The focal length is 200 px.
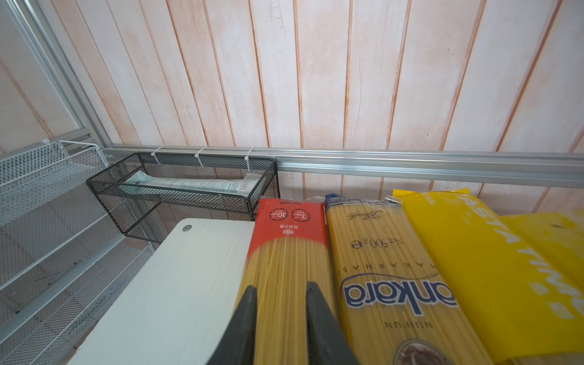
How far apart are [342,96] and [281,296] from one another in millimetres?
281

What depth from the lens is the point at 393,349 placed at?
12.6 cm

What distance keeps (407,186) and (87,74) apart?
67.4cm

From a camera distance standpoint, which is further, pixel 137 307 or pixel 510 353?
pixel 137 307

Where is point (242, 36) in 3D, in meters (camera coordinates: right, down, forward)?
(-0.055, -0.210, 0.321)

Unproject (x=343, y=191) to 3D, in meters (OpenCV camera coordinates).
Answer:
(0.129, 0.022, 0.399)

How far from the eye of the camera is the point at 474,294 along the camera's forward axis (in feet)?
0.473

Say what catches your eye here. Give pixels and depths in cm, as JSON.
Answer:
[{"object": "red-ended bag", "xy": [286, 253], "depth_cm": 18.9}, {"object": "beige-and-navy bag", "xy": [379, 269], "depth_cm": 16.9}]

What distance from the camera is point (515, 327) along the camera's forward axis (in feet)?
0.413

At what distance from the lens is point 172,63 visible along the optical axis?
374 mm

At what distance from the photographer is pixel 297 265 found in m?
0.177

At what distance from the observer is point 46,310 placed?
42.7cm

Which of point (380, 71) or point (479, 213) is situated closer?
point (479, 213)

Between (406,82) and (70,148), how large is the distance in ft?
2.129

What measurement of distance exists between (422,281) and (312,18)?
0.317 metres

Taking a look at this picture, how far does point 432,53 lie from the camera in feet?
0.867

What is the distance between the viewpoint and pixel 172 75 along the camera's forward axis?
0.386 m

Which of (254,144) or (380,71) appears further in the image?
(254,144)
